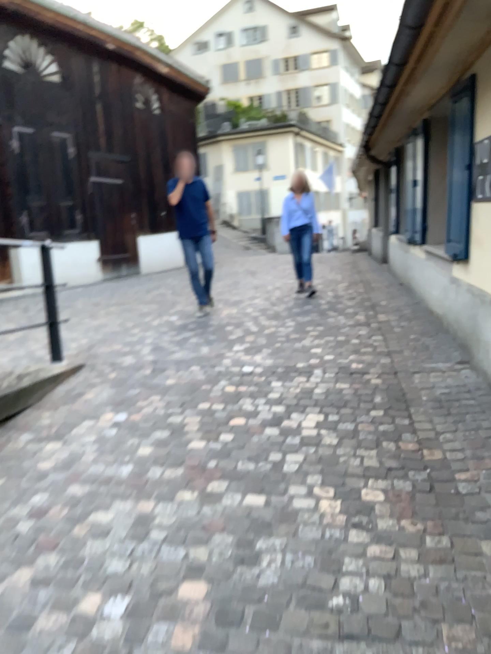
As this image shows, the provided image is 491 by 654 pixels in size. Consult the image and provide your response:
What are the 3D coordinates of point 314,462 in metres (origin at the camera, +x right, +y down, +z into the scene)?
(0.35, 0.71, 2.73)

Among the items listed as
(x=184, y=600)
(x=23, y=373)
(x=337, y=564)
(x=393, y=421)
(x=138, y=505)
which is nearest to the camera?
(x=184, y=600)

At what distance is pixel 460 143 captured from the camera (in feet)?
13.3

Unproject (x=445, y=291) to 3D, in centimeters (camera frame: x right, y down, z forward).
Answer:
(170, -24, 467)

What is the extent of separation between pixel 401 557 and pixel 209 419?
1549 mm

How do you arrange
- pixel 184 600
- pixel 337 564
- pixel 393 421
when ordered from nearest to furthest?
pixel 184 600
pixel 337 564
pixel 393 421

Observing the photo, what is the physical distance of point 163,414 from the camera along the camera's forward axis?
3428 millimetres

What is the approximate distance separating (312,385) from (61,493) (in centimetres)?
180

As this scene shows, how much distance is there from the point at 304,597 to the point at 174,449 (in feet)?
4.16

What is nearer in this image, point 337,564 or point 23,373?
point 337,564

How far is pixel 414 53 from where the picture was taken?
3.73 metres

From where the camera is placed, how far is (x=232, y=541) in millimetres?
2166

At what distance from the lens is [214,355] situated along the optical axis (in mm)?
4570

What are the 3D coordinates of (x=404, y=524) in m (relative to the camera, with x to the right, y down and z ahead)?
(0.64, 0.82, 2.20)

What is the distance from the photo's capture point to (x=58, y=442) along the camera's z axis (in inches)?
123

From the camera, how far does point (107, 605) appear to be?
6.16ft

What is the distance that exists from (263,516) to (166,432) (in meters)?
1.02

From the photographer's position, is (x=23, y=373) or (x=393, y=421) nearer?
(x=393, y=421)

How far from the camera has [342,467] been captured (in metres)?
2.66

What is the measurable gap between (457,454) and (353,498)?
651 mm

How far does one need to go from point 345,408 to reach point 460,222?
1782mm

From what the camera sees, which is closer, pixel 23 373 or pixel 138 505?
pixel 138 505

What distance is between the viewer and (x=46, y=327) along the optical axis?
445 cm
